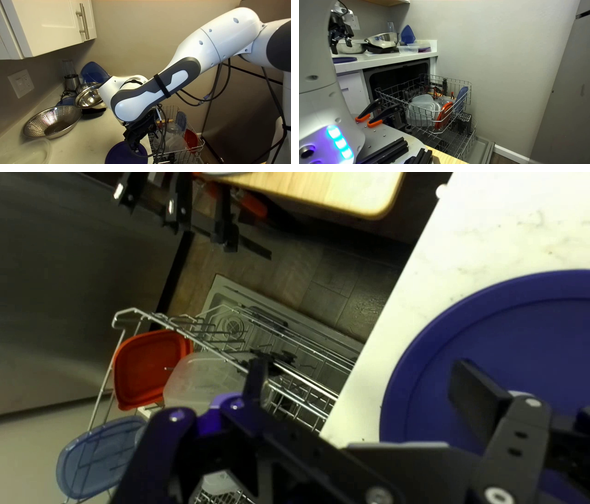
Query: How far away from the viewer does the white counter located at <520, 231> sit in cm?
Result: Somewhere near 18.9 cm.
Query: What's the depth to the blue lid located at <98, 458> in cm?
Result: 70.1 cm.
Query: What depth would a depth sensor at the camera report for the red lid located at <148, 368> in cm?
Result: I'd say 67.3 cm.
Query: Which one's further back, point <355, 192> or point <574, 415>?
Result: Point <355, 192> sits farther back.
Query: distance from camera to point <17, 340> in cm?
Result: Around 95.4 cm.
